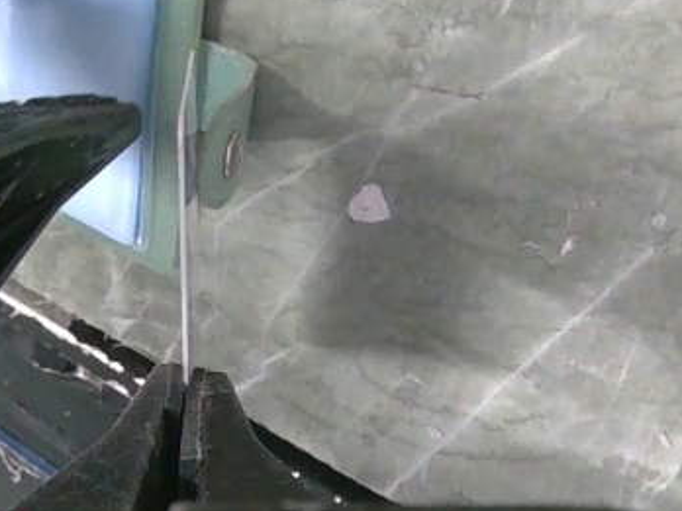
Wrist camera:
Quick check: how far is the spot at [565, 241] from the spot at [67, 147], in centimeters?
roughly 10 cm
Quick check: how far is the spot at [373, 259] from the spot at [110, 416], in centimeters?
roughly 12 cm
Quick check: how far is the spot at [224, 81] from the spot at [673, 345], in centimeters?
roughly 11 cm
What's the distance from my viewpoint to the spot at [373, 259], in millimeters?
roughly 196 mm
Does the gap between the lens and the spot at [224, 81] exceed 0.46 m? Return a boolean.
false
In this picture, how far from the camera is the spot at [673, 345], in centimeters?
roughly 17 cm
